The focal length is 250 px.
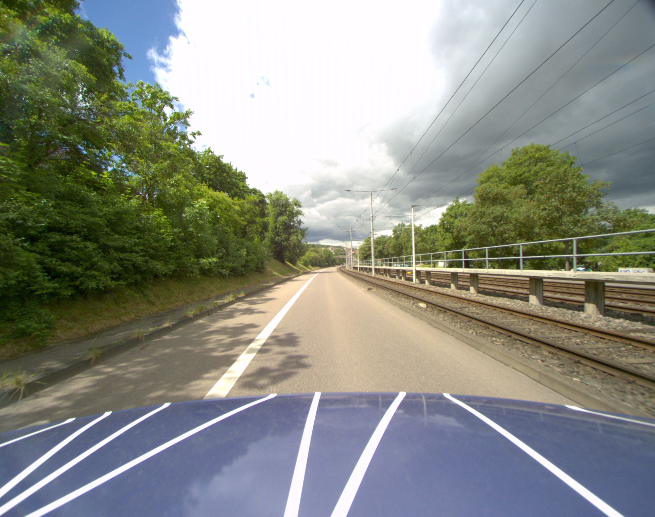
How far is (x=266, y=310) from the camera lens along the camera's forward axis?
9164 mm

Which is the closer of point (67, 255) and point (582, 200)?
point (67, 255)

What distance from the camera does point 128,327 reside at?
20.9ft

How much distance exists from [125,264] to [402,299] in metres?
10.3

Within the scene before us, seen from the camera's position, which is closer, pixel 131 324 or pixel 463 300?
pixel 131 324

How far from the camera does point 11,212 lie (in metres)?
4.58

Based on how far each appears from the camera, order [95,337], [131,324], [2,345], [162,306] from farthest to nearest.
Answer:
1. [162,306]
2. [131,324]
3. [95,337]
4. [2,345]

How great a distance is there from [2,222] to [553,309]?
13860 millimetres

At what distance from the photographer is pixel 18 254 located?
4.31 meters

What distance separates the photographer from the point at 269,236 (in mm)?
49762

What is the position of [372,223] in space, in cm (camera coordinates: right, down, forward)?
(567, -439, 3223)

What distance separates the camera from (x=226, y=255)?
1665cm

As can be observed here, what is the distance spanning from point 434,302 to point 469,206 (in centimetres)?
2747

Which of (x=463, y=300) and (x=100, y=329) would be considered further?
(x=463, y=300)

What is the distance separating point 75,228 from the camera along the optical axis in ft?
19.0

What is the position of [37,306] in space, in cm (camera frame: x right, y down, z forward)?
(-629, 105, 517)

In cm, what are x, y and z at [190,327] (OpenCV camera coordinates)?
(-384, 193, 679)

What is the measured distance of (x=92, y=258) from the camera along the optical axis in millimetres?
6157

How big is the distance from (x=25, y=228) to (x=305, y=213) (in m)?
47.3

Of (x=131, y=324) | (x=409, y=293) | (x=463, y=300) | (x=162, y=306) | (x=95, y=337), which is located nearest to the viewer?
(x=95, y=337)

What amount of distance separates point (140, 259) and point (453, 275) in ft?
44.2

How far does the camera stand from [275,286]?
19460 mm

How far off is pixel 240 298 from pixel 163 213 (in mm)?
5209
